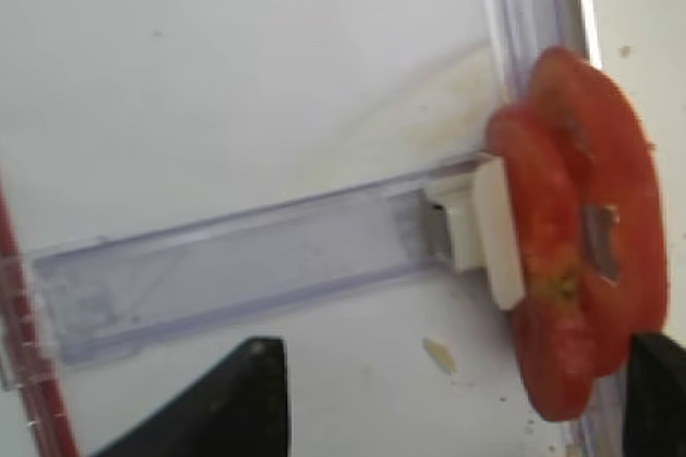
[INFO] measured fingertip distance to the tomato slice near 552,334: 0.080 meters
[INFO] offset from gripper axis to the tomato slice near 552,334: right: 0.026 meters / down: 0.031 meters
